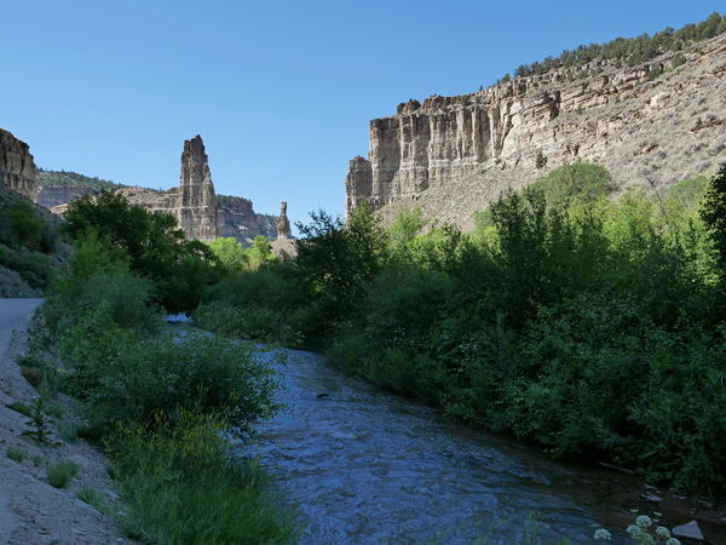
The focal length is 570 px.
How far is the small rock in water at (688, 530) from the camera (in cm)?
642.2
